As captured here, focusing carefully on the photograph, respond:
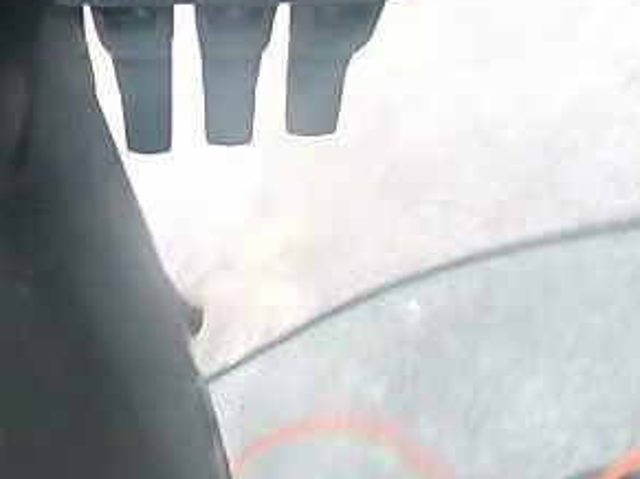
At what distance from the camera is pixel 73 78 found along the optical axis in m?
0.057

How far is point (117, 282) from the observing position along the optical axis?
64 mm

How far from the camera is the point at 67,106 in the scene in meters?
0.056

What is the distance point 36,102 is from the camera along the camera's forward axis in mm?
53
